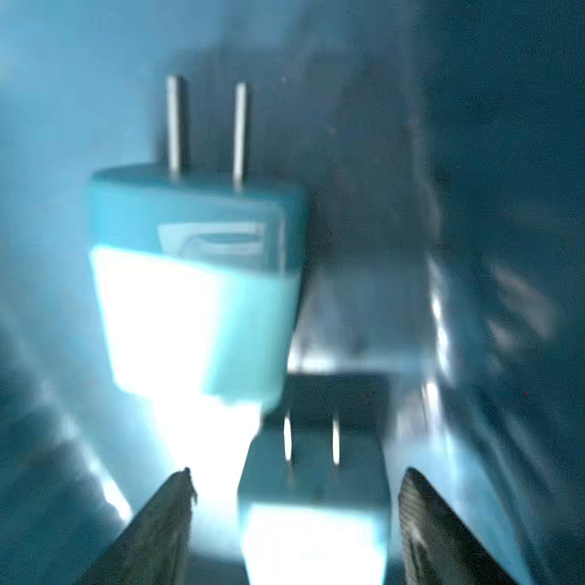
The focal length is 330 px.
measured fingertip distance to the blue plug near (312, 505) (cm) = 1.1
